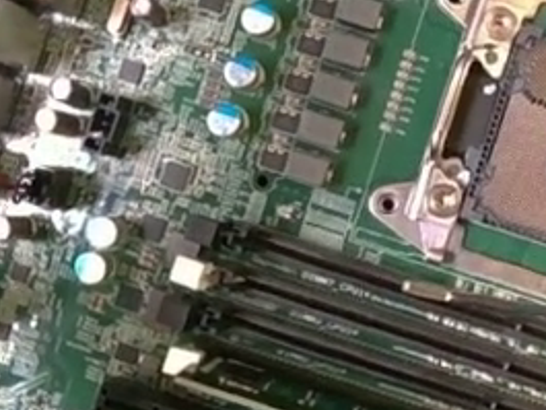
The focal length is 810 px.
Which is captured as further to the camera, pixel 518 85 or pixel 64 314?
pixel 64 314

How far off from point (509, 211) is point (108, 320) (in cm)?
10.7

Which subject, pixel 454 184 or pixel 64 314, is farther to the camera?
pixel 64 314

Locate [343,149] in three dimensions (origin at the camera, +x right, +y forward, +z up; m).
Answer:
(0.018, 0.207, 0.014)

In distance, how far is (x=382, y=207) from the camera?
8.17 inches

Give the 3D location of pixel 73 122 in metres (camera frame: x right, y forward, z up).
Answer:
(-0.050, 0.215, 0.021)

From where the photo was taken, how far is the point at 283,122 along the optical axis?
0.685 feet

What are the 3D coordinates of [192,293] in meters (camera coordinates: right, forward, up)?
(-0.019, 0.205, -0.022)

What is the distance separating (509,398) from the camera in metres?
0.198

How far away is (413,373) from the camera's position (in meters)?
0.200

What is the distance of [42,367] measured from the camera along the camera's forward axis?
0.221m

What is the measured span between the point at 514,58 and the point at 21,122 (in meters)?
0.127

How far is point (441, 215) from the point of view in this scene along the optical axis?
0.198 meters

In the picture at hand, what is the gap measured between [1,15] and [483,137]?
0.118 m

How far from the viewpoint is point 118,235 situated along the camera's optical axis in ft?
0.688

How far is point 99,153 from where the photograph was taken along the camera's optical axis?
0.210 m

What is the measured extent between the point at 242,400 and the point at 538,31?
0.113 meters

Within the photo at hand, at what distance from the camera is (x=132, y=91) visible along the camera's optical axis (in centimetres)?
21.6

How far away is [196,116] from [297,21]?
1.40 inches

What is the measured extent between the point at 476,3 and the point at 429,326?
0.082 metres
